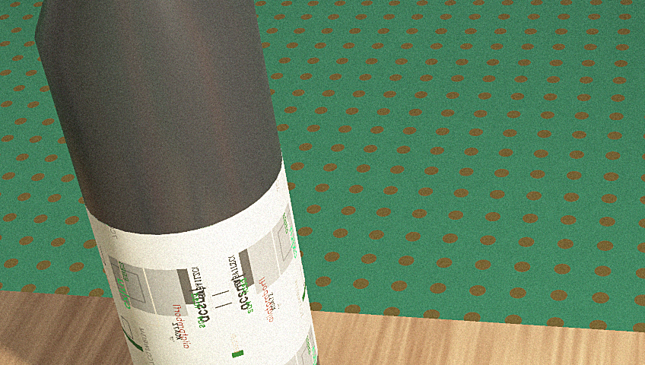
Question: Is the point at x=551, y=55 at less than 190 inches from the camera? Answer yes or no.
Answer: yes

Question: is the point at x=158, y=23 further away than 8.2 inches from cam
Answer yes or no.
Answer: yes

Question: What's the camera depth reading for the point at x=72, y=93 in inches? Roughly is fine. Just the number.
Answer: 18

